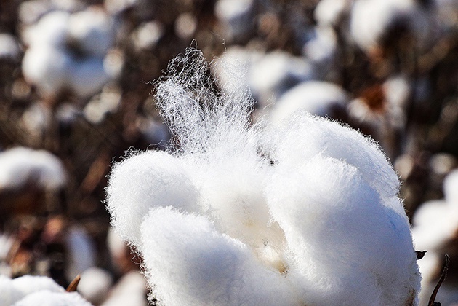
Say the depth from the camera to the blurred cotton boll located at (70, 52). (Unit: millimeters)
646 mm
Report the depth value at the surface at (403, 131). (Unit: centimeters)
60.5 cm
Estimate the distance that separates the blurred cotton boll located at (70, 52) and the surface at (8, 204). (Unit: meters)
0.166 m
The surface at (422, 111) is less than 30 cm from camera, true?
no
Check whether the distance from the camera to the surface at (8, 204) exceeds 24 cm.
yes
